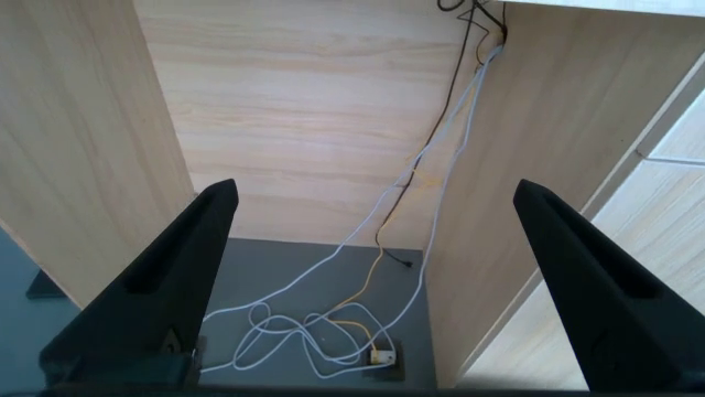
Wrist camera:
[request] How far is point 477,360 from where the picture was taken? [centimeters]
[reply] From where the picture was taken, point 477,360 is about 70.5 centimeters away.
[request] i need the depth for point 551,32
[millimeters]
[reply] From where the picture was taken, point 551,32 is about 527 millimeters away.
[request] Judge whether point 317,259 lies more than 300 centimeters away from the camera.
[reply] no
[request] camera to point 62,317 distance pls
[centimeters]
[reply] Measured from the camera, point 62,317 is 95.0 centimeters away.
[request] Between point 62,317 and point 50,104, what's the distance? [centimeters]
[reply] Between point 62,317 and point 50,104, the distance is 65.5 centimeters.
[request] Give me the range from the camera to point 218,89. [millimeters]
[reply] The estimated depth of point 218,89 from the camera is 814 millimeters.
